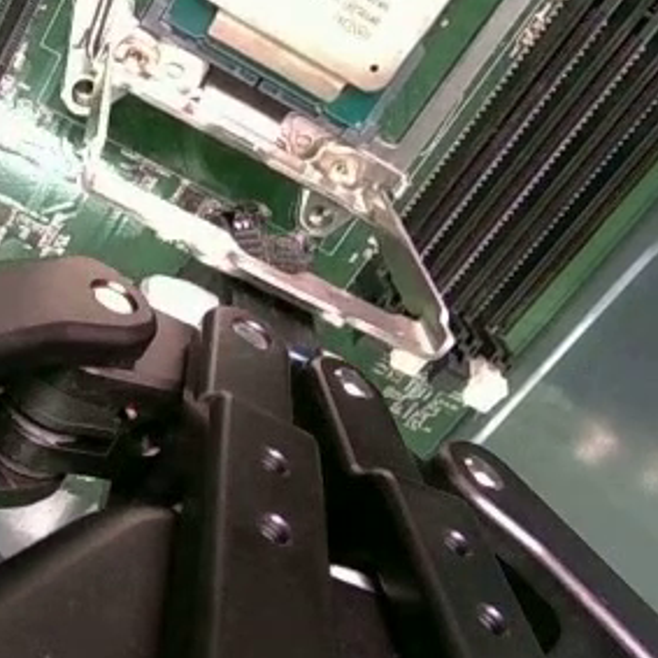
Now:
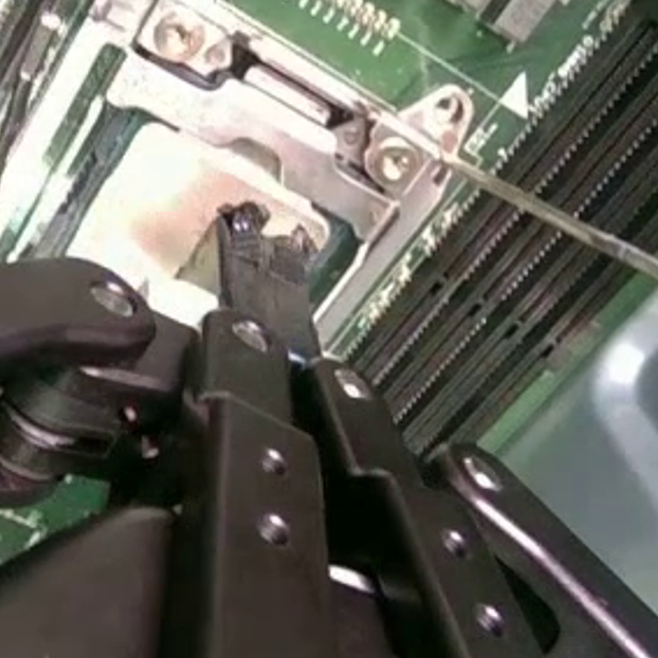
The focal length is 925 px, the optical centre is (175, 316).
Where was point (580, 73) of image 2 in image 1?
out of view
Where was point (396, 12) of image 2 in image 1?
out of view
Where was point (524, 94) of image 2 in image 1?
out of view
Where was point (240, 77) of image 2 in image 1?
out of view
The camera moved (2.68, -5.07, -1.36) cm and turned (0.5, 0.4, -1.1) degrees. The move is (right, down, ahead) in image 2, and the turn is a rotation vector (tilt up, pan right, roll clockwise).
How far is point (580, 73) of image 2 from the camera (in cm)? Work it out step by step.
In image 1: out of view, so can't triangulate
Depth by eye: about 16.8 cm
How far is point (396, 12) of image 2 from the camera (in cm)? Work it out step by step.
In image 1: out of view, so can't triangulate
Depth by eye: about 16.2 cm
